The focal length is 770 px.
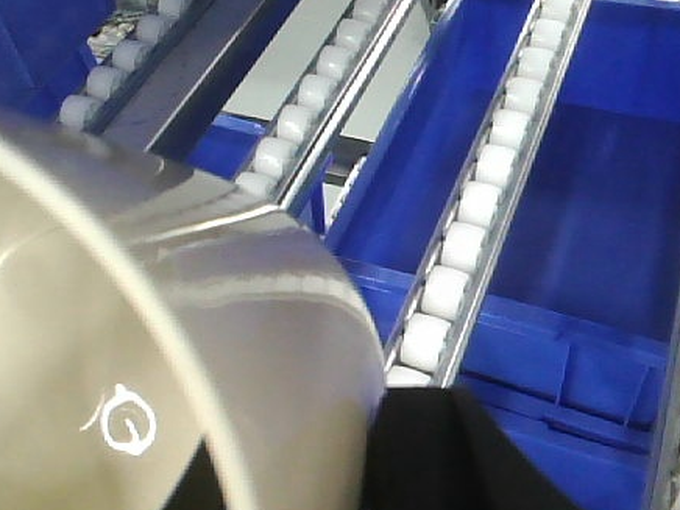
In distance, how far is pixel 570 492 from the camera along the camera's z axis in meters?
0.82

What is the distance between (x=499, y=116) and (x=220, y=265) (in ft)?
1.59

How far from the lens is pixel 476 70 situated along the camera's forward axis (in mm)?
1016

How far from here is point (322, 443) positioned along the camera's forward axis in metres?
0.09

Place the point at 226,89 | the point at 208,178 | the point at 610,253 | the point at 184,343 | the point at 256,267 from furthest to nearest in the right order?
the point at 610,253
the point at 226,89
the point at 208,178
the point at 256,267
the point at 184,343

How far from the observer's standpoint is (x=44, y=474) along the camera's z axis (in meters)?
0.17

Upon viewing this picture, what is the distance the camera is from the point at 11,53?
1.858 ft

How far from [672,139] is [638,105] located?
59 millimetres

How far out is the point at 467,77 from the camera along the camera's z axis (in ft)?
3.35

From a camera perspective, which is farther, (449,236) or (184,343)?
(449,236)

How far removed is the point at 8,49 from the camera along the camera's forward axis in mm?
563

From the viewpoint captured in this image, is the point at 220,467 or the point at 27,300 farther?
the point at 27,300

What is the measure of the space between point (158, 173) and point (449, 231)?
1.277 ft

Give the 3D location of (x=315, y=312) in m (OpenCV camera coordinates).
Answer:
(-0.003, 0.008, 0.102)

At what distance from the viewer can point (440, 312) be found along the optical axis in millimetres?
450

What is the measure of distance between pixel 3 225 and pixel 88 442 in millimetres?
51

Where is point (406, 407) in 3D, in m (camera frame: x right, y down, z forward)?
(0.009, 0.021, 0.108)

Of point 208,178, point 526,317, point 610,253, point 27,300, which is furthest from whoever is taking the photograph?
point 610,253

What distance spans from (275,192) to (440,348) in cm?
16.2

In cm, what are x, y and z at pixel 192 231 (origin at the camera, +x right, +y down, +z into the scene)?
(-1.7, -0.3, 8.9)

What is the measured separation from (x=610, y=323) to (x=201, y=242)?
78.0 centimetres

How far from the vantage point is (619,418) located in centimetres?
76.4

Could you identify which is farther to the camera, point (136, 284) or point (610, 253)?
point (610, 253)
